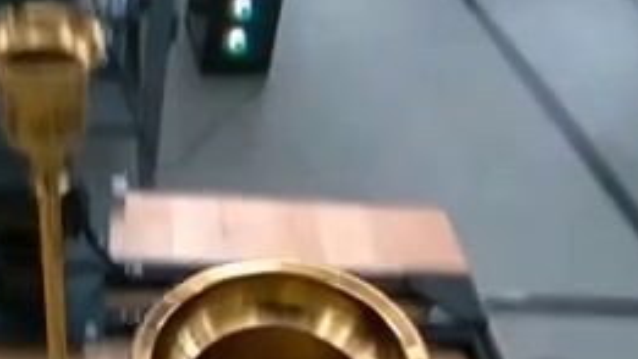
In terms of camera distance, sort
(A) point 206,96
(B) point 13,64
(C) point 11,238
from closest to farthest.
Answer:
(B) point 13,64 → (C) point 11,238 → (A) point 206,96

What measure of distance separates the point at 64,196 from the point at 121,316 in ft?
0.421

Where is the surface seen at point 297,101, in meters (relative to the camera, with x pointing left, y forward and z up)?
(0.084, 2.676, 0.253)

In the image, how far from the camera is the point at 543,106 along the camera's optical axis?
2.967 meters

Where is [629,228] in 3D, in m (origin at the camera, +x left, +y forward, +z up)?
(-0.887, 2.454, -0.151)

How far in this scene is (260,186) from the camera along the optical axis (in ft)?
7.368

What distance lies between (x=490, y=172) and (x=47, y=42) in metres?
2.409

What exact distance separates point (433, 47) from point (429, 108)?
475mm

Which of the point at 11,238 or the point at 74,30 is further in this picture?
the point at 11,238

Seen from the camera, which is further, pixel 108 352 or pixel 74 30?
pixel 108 352

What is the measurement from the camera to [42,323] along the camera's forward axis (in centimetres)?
57.0

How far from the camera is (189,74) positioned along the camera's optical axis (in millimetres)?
2675

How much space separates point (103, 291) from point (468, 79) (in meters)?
2.560

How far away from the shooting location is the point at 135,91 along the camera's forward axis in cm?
195.8

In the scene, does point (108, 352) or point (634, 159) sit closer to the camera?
point (108, 352)

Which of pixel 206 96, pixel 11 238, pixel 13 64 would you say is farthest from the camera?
pixel 206 96

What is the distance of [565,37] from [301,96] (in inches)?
52.96

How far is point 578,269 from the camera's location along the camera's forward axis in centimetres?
224.1

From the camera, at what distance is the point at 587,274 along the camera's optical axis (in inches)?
87.75

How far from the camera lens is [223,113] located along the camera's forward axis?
8.273 ft

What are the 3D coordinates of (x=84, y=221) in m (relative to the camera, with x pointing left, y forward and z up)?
(0.170, 0.554, -0.029)

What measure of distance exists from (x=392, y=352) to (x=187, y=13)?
2.852 meters

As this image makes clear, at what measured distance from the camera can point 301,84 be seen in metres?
2.772
